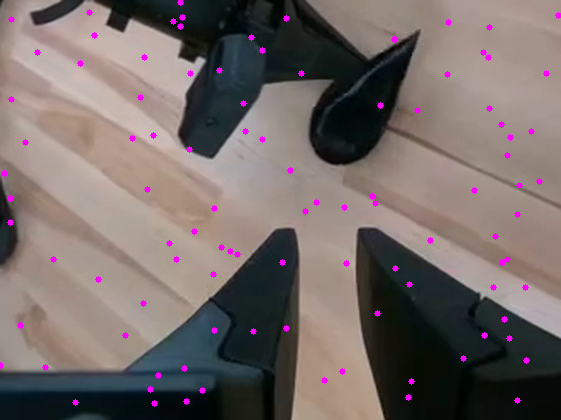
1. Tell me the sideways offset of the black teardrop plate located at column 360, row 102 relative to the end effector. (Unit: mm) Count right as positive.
+35
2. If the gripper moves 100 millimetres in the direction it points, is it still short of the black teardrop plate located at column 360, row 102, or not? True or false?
true
